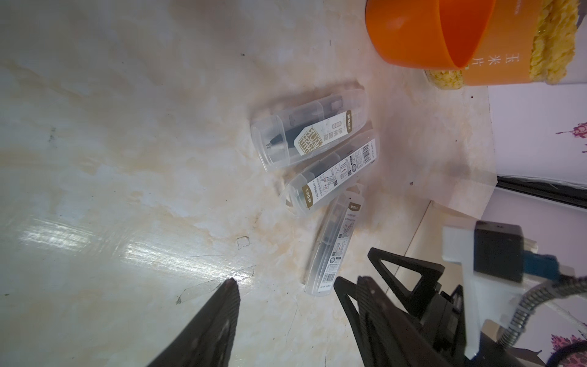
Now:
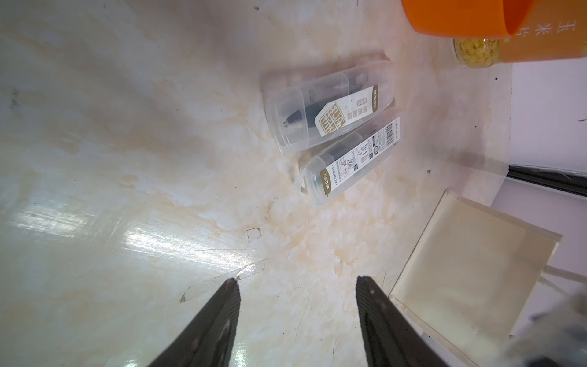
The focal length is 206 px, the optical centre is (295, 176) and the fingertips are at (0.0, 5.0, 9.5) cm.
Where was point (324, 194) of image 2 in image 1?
[306, 207]
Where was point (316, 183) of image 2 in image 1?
[299, 197]
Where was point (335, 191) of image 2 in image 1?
[317, 204]
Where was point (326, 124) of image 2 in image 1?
[305, 144]
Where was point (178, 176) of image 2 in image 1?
[177, 191]
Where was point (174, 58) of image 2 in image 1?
[175, 97]
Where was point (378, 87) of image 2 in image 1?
[351, 111]
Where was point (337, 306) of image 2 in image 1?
[326, 313]
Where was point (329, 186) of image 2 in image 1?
[311, 200]
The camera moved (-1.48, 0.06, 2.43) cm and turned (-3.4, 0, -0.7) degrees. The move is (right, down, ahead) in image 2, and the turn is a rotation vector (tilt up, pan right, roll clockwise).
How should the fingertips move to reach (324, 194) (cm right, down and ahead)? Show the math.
In image 1: (306, 207)
Lens distortion: small
With the camera's turn undone = (306, 207) rotated by (3.4, 0, 0.7) degrees = (306, 195)
Disparity in x = 306 − 324 = -18 px
Pixels from centre = 306 − 295 = 11 px
Depth = (focal length × move right − pixels from centre × move ahead) / disparity = (206 × (-1.48) − 11 × 2.43) / (-18) = (-304.88 − 26.73) / (-18) = -331.61 / (-18) = 18.4 cm
Right of the camera = (x − centre x) × depth / focal length = (324 − 295) × 18.4 / 206 = 2.6 cm
Down from the camera = (y − centre y) × depth / focal length = (194 − 176) × 18.4 / 206 = 1.6 cm
From the fingertips = (right, down, depth) − fingertips = (2.6, 1.6, 18.4) − (0.0, 5.0, 9.5) = (2.6, -3.4, 8.9) cm
Would closing now pinch that exact spot? no
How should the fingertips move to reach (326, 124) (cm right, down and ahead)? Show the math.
In image 1: (305, 144)
Lens distortion: small
With the camera's turn undone = (305, 144) rotated by (3.4, 0, 0.7) degrees = (306, 131)
Disparity in x = 306 − 326 = -20 px
Pixels from centre = 306 − 295 = 11 px
Depth = (focal length × move right − pixels from centre × move ahead) / disparity = (206 × (-1.48) − 11 × 2.43) / (-20) = (-304.88 − 26.73) / (-20) = -331.61 / (-20) = 16.6 cm
Right of the camera ≈ 2.5 cm
Down from the camera ≈ -4.0 cm
From the fingertips = (right, down, depth) − fingertips = (2.5, -4.0, 16.6) − (0.0, 5.0, 9.5) = (2.5, -9.0, 7.1) cm
Would closing now pinch that exact spot? no
